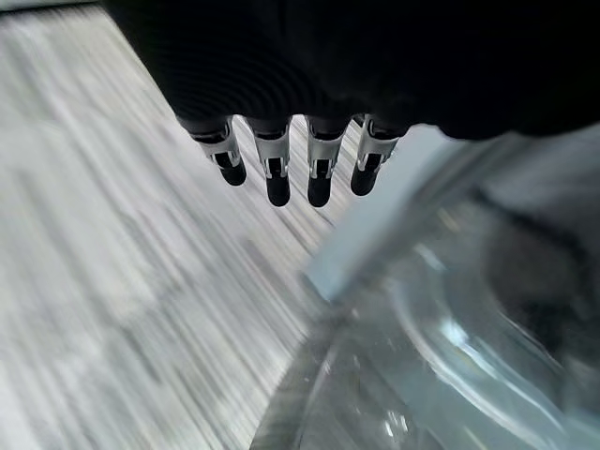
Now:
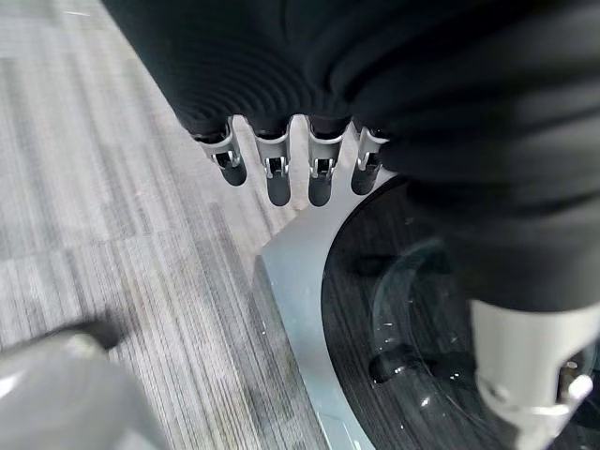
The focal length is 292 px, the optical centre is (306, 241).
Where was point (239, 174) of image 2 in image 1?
on the gripper
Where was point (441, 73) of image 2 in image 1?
on the gripper
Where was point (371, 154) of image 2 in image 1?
on the gripper
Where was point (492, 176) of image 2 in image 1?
on the gripper
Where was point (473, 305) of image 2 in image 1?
on the gripper
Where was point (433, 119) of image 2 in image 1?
on the gripper
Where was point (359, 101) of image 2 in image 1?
on the gripper
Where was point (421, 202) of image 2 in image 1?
on the gripper
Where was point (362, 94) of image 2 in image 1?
on the gripper
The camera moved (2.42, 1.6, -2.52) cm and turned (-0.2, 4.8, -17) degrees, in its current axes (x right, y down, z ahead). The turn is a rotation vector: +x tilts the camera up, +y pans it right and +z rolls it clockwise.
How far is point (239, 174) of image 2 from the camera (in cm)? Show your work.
In image 1: it moves with the camera, so can't triangulate
Depth ≈ 17.4 cm
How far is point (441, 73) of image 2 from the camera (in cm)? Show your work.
In image 1: it moves with the camera, so can't triangulate
Depth ≈ 4.8 cm
